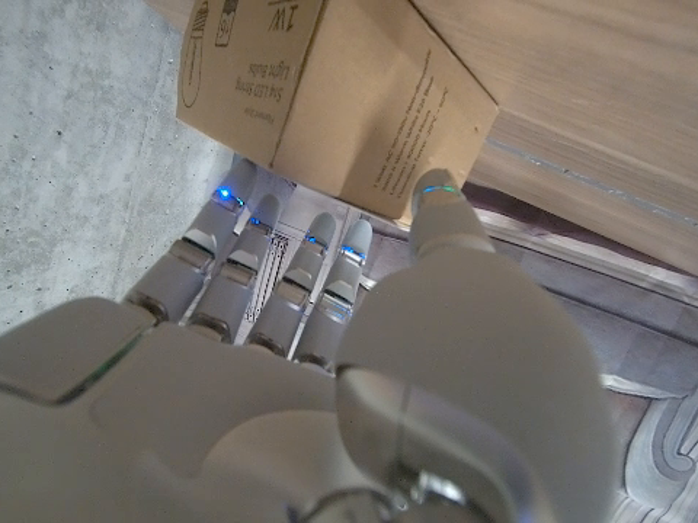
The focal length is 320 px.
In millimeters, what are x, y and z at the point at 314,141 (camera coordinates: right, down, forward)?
(-16, -49, 142)

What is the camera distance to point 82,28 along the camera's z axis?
0.946 feet

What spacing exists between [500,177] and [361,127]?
1.169ft

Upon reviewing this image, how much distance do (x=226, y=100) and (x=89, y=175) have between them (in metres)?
0.32

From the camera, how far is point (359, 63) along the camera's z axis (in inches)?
5.59

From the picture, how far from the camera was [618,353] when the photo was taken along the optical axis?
579 millimetres

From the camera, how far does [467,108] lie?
0.668ft

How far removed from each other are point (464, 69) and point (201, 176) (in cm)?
53.9

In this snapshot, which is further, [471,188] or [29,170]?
[471,188]

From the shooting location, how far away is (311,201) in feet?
1.95

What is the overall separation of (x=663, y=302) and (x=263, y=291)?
64.9 cm

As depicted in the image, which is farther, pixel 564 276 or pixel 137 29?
pixel 564 276

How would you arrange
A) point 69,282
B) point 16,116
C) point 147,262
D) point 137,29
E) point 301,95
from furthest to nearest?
point 147,262, point 69,282, point 137,29, point 16,116, point 301,95

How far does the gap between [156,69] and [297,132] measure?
39.5 cm

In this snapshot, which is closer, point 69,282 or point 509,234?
point 69,282

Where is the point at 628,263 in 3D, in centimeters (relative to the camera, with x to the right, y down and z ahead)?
(41.8, 0.4, 55.8)

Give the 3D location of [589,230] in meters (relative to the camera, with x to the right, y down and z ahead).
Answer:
(0.362, -0.043, 0.555)

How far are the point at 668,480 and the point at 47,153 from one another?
0.98 m

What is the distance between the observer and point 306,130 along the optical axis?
0.449ft

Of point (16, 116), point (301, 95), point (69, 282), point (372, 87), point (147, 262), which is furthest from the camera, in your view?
point (147, 262)

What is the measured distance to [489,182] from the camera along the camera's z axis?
0.53 m

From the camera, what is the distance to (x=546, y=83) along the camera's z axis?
178 millimetres

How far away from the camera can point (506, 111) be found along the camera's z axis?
231 millimetres
